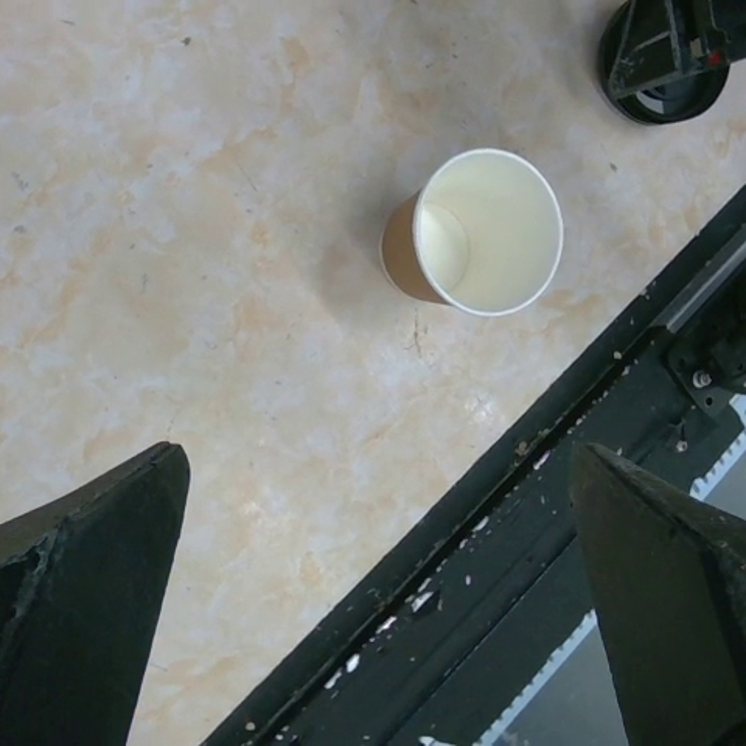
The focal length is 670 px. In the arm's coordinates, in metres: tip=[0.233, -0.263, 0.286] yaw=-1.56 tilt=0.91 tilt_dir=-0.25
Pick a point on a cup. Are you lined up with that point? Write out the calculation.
Cup: pixel (473, 233)
Going straight down, the gripper lands at: (233, 402)
Gap right in the image: about 0.153 m
Gap up in the image: about 0.109 m
Image right, in the arm's axes = (cos(yaw), sin(yaw)) = (cos(-1.56), sin(-1.56)) = (0.011, -1.000)
Image up, in the arm's axes = (-sin(yaw), cos(yaw)) = (1.000, 0.011)
Move = gap right * image right + gap up * image up = 0.153 * (0.011, -1.000) + 0.109 * (1.000, 0.011) = (0.111, -0.152) m
Target = tip + move = (0.233, -0.263) + (0.111, -0.152) = (0.344, -0.415) m
Length of the move = sqrt(0.111^2 + (-0.152)^2) = 0.188 m
Lined up (within 0.02 m)? 0.188 >= 0.02, so no
